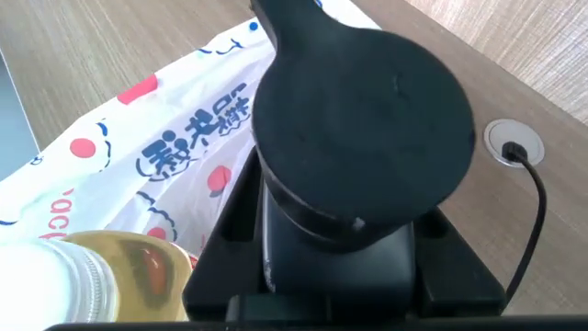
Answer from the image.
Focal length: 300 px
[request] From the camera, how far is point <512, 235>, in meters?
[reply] Roughly 0.259 meters from the viewpoint.
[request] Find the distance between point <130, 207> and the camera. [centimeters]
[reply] 22.5 centimeters from the camera.
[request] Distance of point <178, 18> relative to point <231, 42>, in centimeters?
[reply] Roughly 24.6 centimeters in a straight line.
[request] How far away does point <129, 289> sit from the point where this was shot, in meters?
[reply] 0.107 meters.
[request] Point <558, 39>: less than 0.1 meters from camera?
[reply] no
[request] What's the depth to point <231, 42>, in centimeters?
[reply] Point <231, 42> sits about 20.5 centimeters away.
